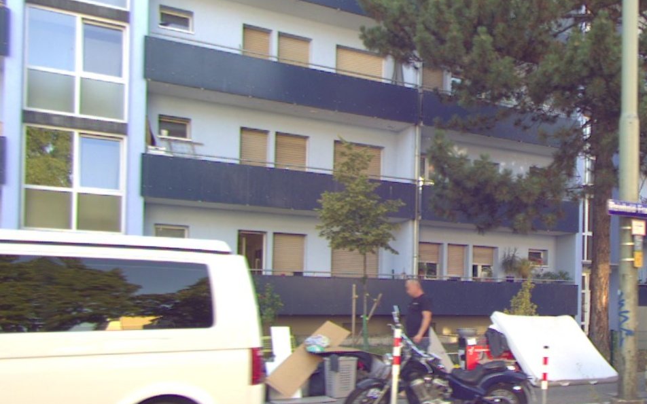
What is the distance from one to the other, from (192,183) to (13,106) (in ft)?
13.1

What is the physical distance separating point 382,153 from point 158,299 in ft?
51.5

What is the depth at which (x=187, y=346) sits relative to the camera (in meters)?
5.82

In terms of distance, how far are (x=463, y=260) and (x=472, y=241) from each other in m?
0.82

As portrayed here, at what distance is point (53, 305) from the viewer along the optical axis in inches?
219

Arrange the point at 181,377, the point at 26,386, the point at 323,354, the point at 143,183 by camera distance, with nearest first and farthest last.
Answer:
the point at 26,386, the point at 181,377, the point at 323,354, the point at 143,183

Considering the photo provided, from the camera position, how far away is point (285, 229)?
20.0 metres

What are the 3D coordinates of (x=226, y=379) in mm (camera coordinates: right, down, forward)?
(-819, 1481, 5900)

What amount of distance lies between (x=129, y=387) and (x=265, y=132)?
47.9 ft

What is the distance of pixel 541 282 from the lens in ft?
69.9

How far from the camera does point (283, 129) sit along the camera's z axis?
20273mm

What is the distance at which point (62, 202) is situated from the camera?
58.9ft

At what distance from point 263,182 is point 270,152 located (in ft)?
5.15

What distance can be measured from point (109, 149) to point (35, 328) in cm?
1544

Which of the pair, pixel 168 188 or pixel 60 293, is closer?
pixel 60 293

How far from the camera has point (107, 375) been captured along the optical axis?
5.58 metres

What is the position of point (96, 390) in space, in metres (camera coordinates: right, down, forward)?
(-1.73, 1.42, 5.50)

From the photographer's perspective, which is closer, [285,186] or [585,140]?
[585,140]

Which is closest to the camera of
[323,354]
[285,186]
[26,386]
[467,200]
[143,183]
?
[26,386]

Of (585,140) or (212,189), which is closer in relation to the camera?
(585,140)

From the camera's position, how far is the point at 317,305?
61.0ft

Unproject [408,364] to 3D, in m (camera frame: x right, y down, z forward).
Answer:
(0.97, 1.80, 7.60)

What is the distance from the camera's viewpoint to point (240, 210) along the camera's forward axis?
19308mm
